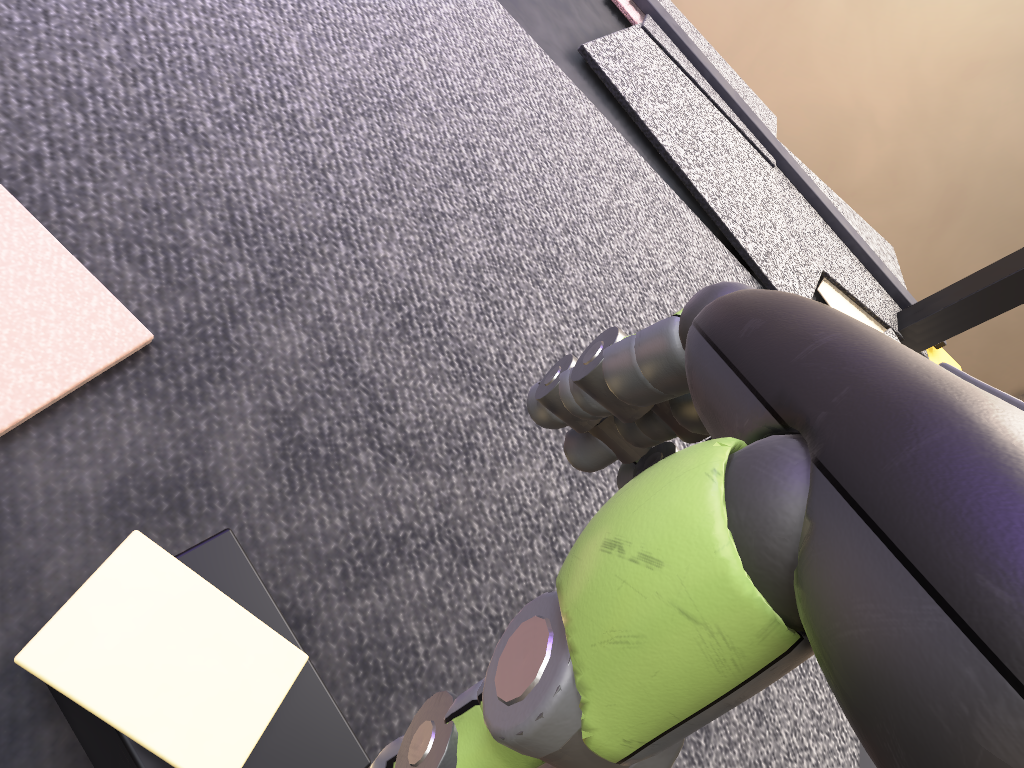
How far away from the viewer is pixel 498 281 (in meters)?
0.608

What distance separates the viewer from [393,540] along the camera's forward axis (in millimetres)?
436

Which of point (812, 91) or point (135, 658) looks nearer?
point (135, 658)

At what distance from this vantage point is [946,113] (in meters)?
1.800

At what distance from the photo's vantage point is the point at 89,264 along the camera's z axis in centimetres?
39.4

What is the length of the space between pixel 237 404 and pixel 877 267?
1.111m

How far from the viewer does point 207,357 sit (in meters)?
0.413

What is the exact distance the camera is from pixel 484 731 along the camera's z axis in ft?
0.372

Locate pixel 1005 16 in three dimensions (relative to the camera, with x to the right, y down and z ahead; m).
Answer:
(1.118, -0.833, 1.642)

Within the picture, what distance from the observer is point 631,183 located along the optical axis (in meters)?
0.842

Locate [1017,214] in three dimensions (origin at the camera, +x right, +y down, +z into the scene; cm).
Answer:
(131.5, -44.1, 188.6)

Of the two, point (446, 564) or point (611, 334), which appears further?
point (446, 564)

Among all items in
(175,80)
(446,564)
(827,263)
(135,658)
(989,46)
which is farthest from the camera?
(989,46)

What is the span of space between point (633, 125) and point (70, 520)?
80.5cm

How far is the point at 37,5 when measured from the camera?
1.465 ft

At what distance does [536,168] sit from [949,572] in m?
0.703

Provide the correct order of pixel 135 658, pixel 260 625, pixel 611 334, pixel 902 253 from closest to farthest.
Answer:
1. pixel 611 334
2. pixel 135 658
3. pixel 260 625
4. pixel 902 253

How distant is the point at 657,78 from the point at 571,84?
0.667 ft

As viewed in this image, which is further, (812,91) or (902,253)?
(902,253)

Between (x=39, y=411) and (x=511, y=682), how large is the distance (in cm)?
32.9

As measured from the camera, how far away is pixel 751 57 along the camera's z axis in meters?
1.871

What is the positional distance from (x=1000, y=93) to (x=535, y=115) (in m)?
1.551

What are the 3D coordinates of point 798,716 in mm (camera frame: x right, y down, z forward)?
(237, 275, 600)
